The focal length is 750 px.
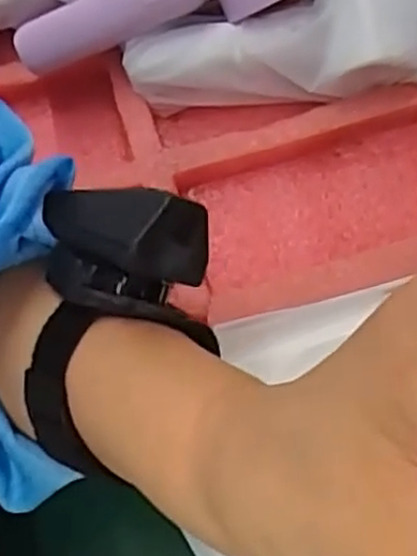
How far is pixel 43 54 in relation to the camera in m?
0.393

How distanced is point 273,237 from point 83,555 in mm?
183

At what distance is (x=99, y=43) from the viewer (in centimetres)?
38.8

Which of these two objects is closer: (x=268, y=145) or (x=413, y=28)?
(x=413, y=28)

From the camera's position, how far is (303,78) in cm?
37.5

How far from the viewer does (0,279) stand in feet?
0.941

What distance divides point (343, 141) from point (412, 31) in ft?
0.235

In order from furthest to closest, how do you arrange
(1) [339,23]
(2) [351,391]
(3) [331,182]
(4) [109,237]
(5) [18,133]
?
(3) [331,182] → (1) [339,23] → (5) [18,133] → (4) [109,237] → (2) [351,391]

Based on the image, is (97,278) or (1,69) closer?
(97,278)

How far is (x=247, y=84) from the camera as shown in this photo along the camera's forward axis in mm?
384

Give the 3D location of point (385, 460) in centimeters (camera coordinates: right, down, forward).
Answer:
(3.7, 3.8, 15.6)

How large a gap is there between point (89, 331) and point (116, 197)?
0.047 meters

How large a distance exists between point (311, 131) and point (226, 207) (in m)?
0.059

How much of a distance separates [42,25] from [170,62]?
6.6cm

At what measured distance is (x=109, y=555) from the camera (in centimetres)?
38.4

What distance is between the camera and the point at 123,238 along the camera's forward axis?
24.6 centimetres

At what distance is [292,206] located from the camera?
0.387m

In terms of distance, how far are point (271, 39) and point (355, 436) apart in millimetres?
259

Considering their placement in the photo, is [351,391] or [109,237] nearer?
[351,391]

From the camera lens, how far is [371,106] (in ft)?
1.253

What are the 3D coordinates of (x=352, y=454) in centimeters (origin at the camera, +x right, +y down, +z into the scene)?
(3.1, 3.8, 15.9)

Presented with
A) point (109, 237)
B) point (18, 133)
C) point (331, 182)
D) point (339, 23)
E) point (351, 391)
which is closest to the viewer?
point (351, 391)

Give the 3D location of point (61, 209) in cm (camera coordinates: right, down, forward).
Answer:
(-5.2, -2.5, 27.6)
